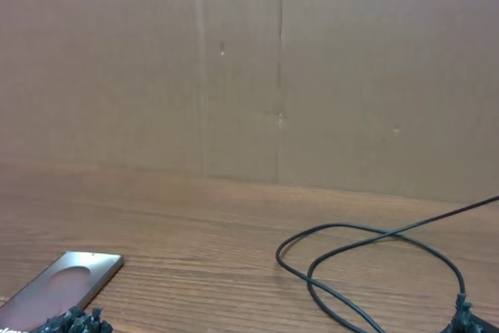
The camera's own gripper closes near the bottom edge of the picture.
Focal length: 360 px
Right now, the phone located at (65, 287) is 0.366 m from the gripper tips.
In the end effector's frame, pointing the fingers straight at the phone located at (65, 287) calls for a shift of 0.225 m to the left and 0.173 m down.
